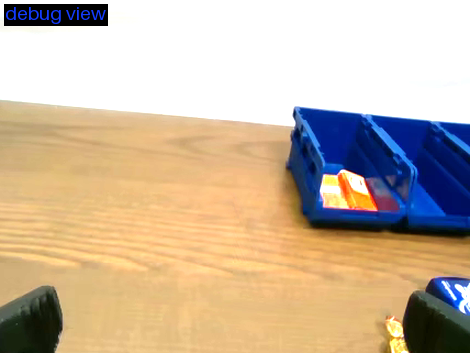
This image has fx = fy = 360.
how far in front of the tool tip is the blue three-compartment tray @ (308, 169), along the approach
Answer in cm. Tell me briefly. 29.9 cm.
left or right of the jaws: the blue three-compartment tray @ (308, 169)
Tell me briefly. Right!
